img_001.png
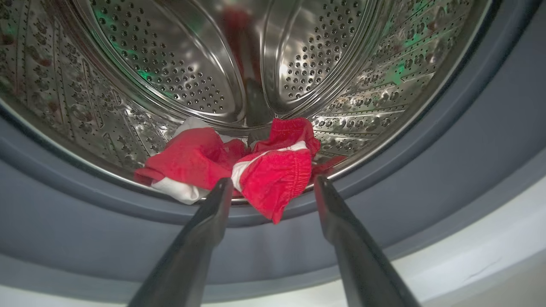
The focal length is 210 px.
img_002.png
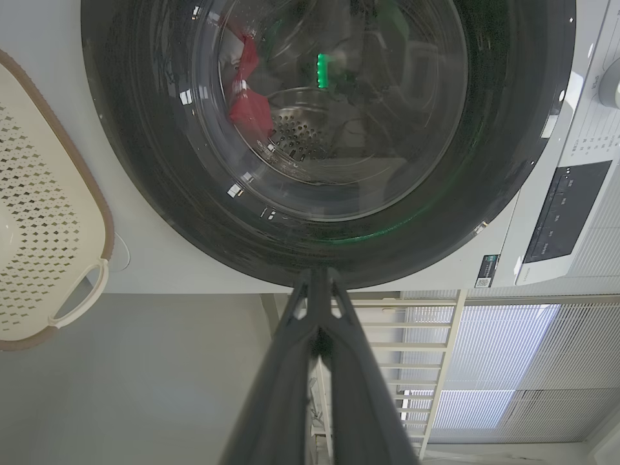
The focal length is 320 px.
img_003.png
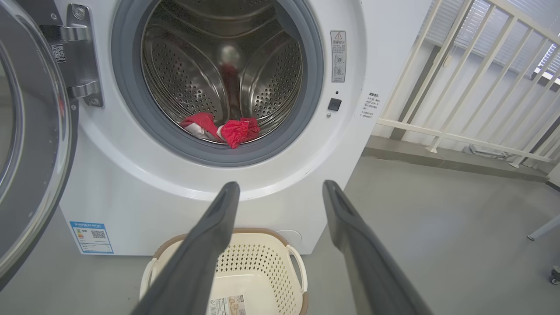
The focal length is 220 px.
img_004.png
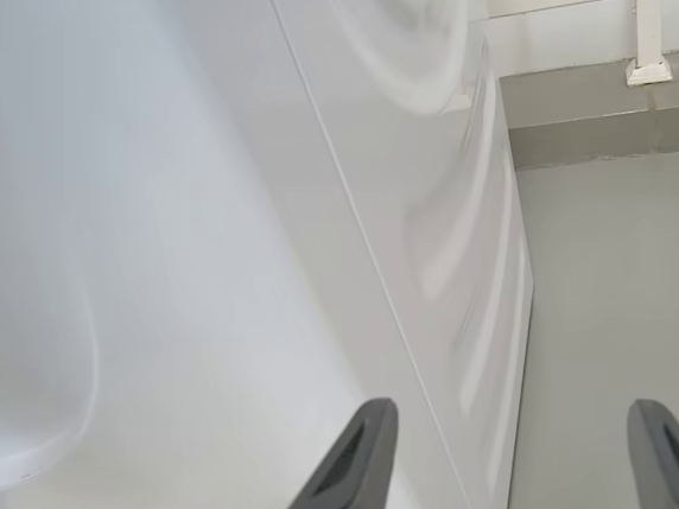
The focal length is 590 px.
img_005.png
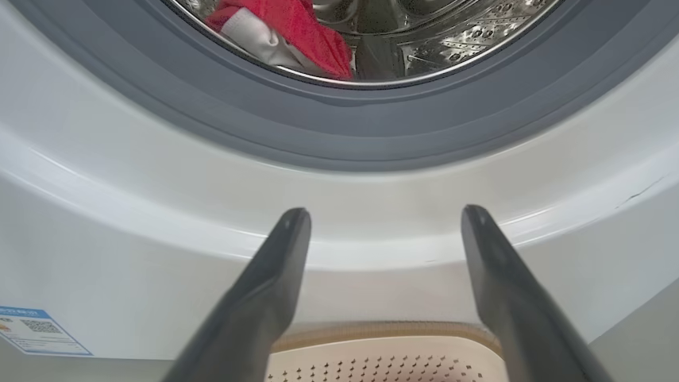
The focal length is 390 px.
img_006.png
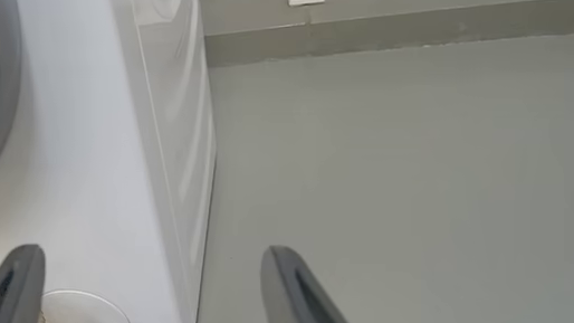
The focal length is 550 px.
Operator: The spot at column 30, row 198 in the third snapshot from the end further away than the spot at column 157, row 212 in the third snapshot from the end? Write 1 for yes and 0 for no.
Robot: 1
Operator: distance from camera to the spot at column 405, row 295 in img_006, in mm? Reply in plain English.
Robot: It's 647 millimetres away.
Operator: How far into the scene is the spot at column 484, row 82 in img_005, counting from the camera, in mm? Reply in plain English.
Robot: It's 212 millimetres away.
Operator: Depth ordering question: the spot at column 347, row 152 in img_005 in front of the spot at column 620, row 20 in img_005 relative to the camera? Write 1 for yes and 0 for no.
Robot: 0
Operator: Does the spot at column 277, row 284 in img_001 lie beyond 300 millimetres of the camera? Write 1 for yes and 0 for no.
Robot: 0
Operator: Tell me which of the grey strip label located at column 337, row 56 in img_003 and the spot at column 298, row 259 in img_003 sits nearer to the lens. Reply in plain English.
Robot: The grey strip label located at column 337, row 56 in img_003.
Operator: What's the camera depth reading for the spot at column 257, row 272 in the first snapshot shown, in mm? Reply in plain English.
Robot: Looks like 162 millimetres.
